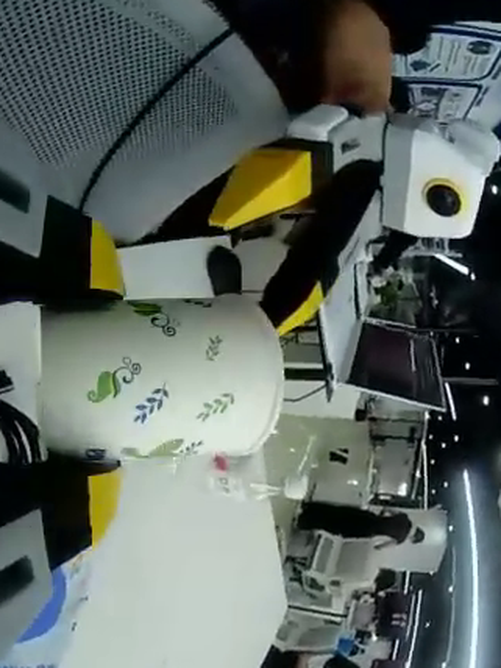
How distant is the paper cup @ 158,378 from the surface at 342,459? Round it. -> About 17 ft.
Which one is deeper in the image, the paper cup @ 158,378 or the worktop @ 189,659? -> The worktop.
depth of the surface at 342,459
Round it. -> About 16 ft.
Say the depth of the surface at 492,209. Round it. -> About 11 ft.
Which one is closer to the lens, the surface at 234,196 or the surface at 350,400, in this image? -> The surface at 234,196.
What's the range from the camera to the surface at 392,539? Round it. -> About 9 ft.
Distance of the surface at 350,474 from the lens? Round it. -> About 14 ft.
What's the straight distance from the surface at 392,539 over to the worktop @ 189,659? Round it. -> About 11 ft.
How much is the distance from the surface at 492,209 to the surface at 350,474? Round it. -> About 14 ft.
